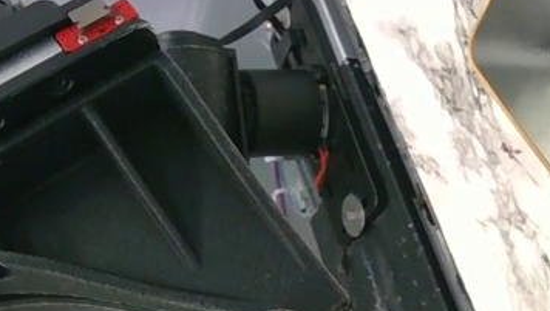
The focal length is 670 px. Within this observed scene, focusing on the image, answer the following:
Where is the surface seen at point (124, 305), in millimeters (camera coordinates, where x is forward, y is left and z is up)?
(171, 37, -38)

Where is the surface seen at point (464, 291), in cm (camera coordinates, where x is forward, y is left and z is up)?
(37.7, -11.1, -7.9)

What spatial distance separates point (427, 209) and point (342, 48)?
5.74 inches

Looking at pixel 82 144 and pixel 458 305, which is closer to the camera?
pixel 82 144

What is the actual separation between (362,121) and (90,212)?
30.3cm

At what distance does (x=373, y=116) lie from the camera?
449 millimetres

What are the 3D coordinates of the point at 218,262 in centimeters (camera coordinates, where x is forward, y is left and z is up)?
(16.4, 1.3, -2.6)

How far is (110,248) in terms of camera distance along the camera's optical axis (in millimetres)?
170

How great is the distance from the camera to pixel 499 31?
275 mm

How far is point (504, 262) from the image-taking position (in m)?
0.332

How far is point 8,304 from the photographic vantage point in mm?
179

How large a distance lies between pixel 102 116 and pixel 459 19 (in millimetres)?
240

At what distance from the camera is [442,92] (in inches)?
14.80

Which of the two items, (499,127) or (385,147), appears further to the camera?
(385,147)

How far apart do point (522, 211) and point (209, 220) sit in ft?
0.667

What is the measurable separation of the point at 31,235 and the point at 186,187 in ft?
0.131

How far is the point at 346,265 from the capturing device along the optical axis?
489 millimetres

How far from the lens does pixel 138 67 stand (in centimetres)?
17.6

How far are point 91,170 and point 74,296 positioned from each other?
0.032m

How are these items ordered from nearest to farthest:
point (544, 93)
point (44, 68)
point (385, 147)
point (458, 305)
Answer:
point (44, 68) < point (544, 93) < point (458, 305) < point (385, 147)

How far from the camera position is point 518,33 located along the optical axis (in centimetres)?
28.0

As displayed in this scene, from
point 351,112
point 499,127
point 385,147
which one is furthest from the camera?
point 351,112

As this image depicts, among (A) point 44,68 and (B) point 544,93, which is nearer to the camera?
(A) point 44,68
